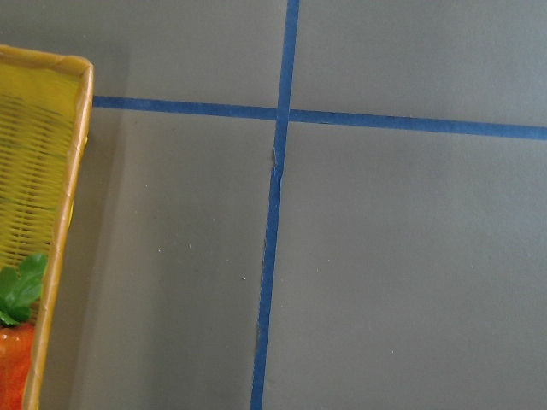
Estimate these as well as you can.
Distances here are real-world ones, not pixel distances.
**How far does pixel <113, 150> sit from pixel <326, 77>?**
Around 19.4 cm.

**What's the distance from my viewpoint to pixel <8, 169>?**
Somewhere near 34.4 cm.

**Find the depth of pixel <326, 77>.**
Approximately 32.9 cm.

